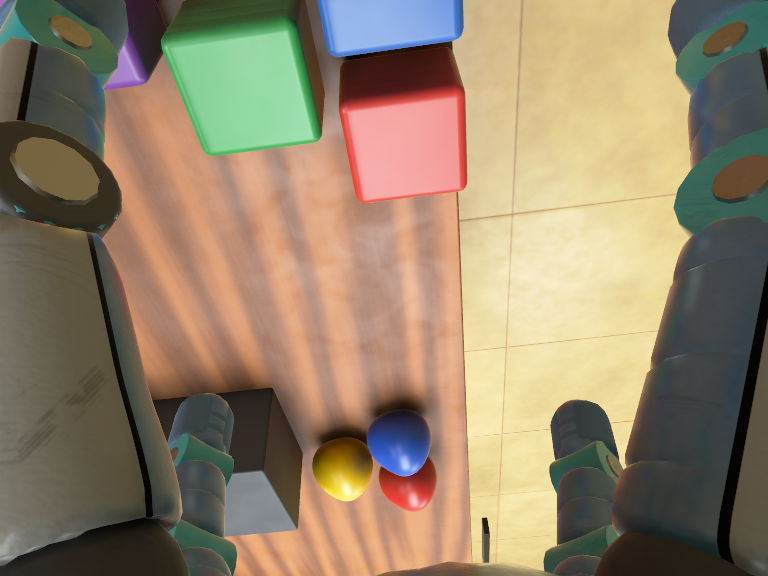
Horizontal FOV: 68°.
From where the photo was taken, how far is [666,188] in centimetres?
141.9

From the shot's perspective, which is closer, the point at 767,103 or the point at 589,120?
the point at 767,103

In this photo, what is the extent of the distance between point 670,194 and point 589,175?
23.2cm

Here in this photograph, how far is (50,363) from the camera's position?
0.049 metres

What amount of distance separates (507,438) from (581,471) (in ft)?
7.385

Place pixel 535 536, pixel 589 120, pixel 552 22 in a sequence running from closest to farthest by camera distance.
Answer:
pixel 552 22 < pixel 589 120 < pixel 535 536

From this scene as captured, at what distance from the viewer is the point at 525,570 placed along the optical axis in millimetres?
37

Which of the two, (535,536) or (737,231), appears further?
(535,536)

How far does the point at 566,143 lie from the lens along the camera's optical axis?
1.315 metres

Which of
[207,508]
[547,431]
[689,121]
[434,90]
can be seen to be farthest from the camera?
[547,431]

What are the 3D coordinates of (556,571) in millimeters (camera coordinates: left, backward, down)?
(-33, -109, 55)

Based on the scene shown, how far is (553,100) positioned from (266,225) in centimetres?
104.0

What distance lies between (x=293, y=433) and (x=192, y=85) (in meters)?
0.382

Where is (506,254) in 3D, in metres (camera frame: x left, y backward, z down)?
(-0.336, -1.556, -0.092)

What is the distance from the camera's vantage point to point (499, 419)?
7.093 feet

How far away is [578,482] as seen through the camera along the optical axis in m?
0.129

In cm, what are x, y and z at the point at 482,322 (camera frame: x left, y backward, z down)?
(-30.5, -175.5, 10.7)

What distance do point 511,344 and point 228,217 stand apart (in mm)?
1575

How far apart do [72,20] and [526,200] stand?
141.9cm

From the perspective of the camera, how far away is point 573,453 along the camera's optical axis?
141mm

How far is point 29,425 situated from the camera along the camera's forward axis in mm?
45

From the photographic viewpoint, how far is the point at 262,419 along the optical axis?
0.479 meters

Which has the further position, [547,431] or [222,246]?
[547,431]
